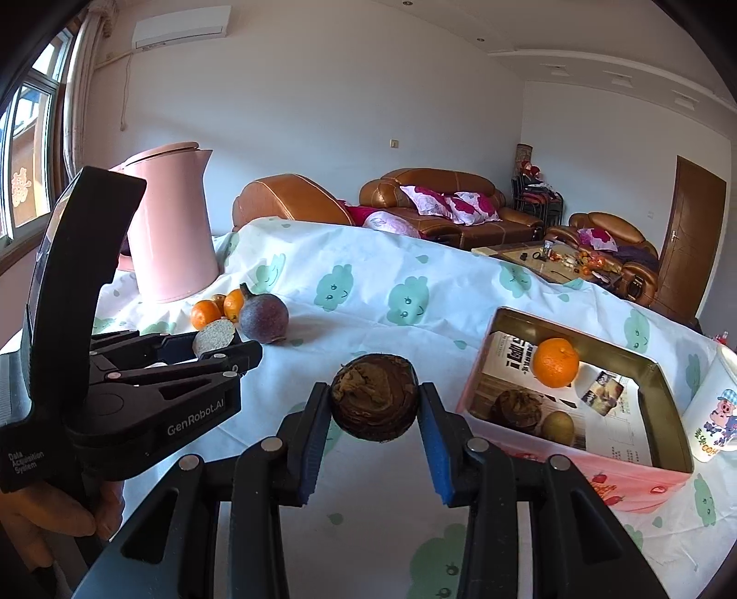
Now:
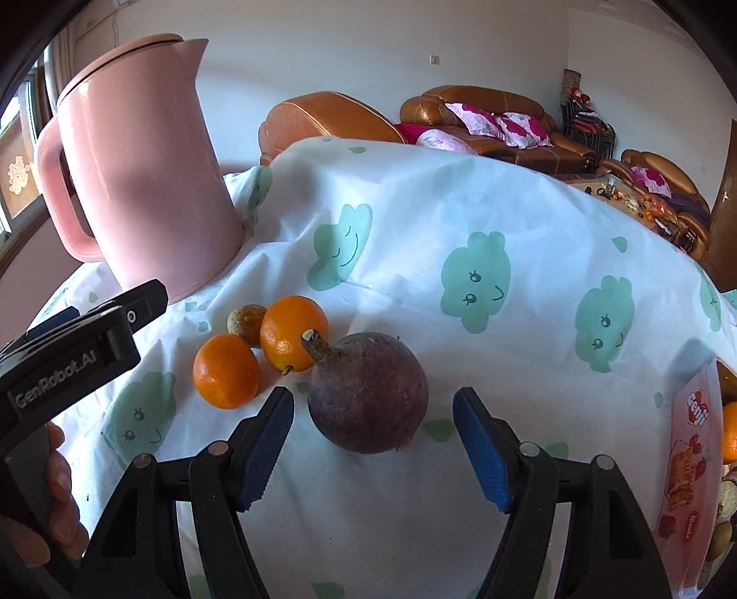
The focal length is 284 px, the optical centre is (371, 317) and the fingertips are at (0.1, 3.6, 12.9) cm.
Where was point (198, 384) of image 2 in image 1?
[192, 320]
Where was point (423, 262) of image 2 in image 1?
[308, 282]
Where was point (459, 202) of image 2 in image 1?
[330, 250]
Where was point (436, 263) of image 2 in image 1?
[315, 282]
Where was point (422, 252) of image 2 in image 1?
[308, 277]
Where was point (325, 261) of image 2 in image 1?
[261, 283]
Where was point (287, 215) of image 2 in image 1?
[244, 261]
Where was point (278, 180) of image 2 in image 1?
[242, 241]
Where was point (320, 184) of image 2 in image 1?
[263, 244]
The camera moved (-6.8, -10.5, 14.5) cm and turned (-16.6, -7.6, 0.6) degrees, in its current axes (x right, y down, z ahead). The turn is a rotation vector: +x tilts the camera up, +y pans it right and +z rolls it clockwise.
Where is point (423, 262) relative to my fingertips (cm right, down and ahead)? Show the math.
Match in image 1: (308, 282)
Lens distortion: too large to triangulate
Depth by eye: about 18.0 cm
Right of the camera: about 3.4 cm
Down from the camera: about -3.6 cm
From the fingertips = (right, down, depth) - fingertips = (3.4, -3.6, 18.0) - (0.1, 3.6, 12.9) = (3.3, -7.2, 5.1) cm
Between the fingers? no
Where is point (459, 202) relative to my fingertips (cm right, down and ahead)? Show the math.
Match in image 1: (330, 250)
Lens distortion: too large to triangulate
Depth by eye: about 17.3 cm
Right of the camera: about 5.9 cm
Down from the camera: about -7.7 cm
From the fingertips = (right, down, depth) - fingertips = (5.9, -7.7, 17.3) - (0.1, 3.6, 12.9) = (5.8, -11.3, 4.4) cm
Between the fingers? no
